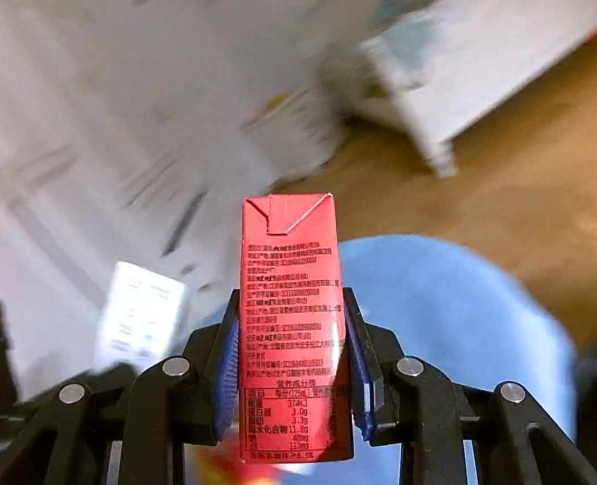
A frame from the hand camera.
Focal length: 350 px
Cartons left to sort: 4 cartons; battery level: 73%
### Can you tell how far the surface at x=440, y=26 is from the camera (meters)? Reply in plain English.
1.17 m.

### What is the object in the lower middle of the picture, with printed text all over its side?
A red drink carton

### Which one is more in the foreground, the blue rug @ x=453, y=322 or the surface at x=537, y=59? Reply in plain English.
Should be the blue rug @ x=453, y=322.

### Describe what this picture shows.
A black gripper holds a small red carton covered in printed text, with a round blue surface, a brown floor and white furniture blurred behind it.

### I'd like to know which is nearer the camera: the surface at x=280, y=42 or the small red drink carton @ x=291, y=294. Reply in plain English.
Looks like the small red drink carton @ x=291, y=294.

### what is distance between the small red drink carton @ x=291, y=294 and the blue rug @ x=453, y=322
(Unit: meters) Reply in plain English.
Approximately 0.27 m.

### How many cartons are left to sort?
4 cartons

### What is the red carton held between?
The gripper's black fingers

